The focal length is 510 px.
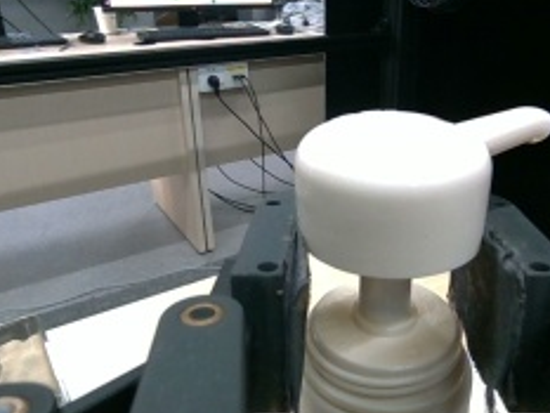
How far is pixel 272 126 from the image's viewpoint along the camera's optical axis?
1.794m

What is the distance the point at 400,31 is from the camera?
4.252ft

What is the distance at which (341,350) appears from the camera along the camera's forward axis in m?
0.080

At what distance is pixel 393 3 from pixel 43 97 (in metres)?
0.980

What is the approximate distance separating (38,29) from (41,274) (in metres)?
0.851

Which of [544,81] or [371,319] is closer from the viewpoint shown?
[371,319]

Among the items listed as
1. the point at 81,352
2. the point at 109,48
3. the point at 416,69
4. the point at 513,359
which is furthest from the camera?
the point at 109,48

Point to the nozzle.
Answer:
(508, 128)

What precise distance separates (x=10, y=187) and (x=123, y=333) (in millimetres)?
1178

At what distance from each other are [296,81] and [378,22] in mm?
483

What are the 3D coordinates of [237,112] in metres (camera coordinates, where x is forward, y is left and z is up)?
(1.712, 0.119, 0.313)

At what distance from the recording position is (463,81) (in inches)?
49.57

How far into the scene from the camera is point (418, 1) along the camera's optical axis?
1.207m

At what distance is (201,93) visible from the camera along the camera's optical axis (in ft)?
5.359

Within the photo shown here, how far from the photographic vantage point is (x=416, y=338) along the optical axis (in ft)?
0.264

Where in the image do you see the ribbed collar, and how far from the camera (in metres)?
[383, 381], 0.077 metres

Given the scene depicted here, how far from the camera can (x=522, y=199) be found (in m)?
1.214

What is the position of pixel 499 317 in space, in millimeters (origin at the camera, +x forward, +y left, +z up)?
(78, -36, -18)
